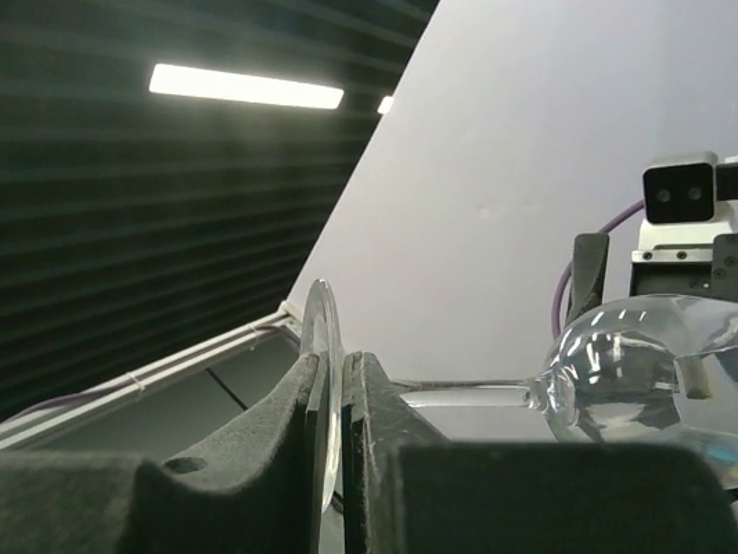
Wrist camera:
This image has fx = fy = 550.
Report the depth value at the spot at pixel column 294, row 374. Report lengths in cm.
approx. 12cm
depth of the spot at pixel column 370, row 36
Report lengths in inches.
approx. 103in
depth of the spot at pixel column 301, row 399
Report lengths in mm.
approx. 102mm
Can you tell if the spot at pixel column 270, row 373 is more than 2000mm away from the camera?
yes
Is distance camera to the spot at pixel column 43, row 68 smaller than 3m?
yes
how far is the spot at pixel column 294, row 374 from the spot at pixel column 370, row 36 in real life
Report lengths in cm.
approx. 276cm
